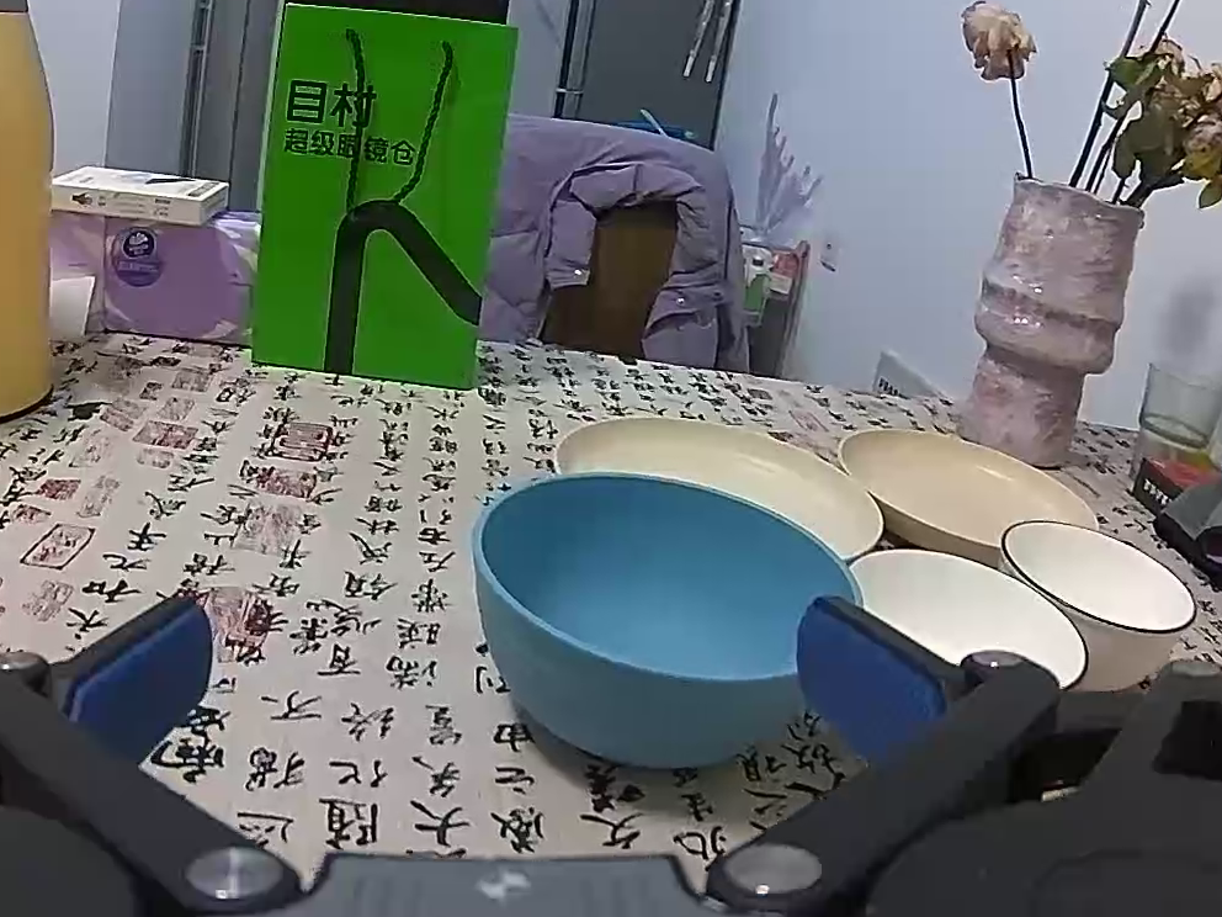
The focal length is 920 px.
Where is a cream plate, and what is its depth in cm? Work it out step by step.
Position in the image: (754, 467)
Endpoints: (578, 427), (881, 520)
Size in pixels = √((881 - 578)² + (520 - 427)²) = 317 px
Real size ≈ 20.0 cm
Distance from the camera = focal length × real size / size in pixels = 920 × 20.0 / 317 = 58.0 cm
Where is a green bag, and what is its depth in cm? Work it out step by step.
Position in the image: (384, 138)
Endpoints: (357, 373), (401, 13)
Size in pixels = √((401 - 357)² + (373 - 13)²) = 363 px
Real size ≈ 27.1 cm
Distance from the camera = focal length × real size / size in pixels = 920 × 27.1 / 363 = 68.7 cm
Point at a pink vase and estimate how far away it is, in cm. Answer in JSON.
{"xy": [1055, 277], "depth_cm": 66.8}
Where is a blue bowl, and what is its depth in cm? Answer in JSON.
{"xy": [637, 605], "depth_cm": 39.6}
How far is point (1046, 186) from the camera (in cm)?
66.8
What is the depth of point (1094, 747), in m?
0.079
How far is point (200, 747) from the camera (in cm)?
30.1
